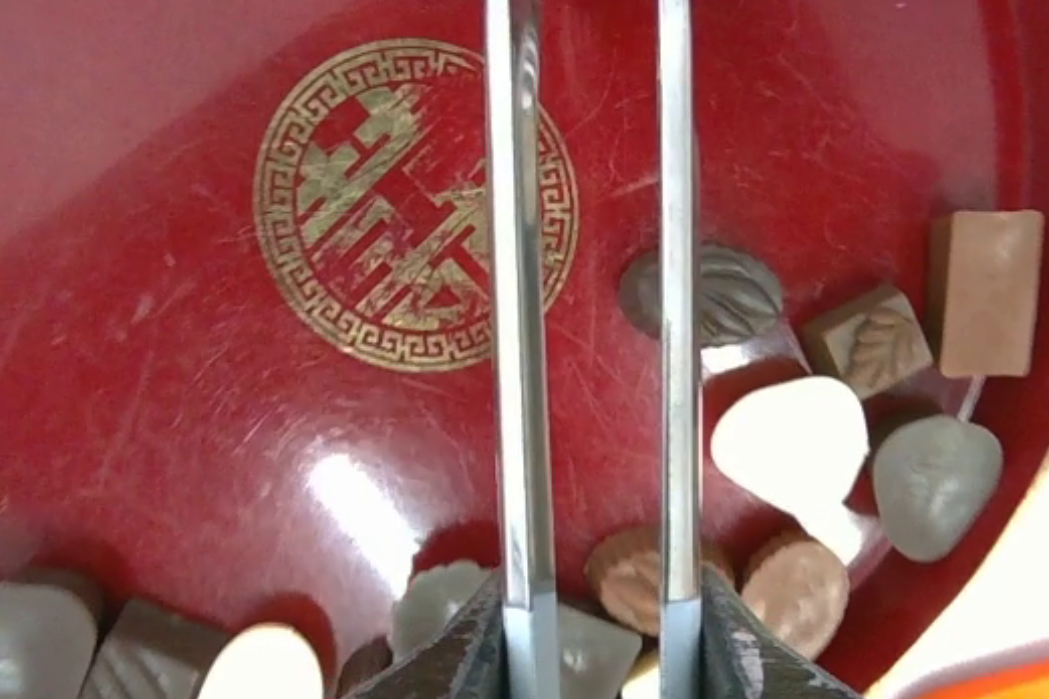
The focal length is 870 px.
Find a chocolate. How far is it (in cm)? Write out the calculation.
Pixel: (985, 244)
Endpoints: (986, 212), (986, 373)
Size in pixels = 373 − 212 = 161 px
Real size ≈ 3.5 cm
Distance = focal length × real size / size in pixels = 870 × 3.5 / 161 = 18.9 cm
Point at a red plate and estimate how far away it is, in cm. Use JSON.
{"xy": [131, 190], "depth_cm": 18.5}
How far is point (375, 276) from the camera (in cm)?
19.3
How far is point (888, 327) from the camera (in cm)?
19.0
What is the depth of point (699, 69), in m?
0.19
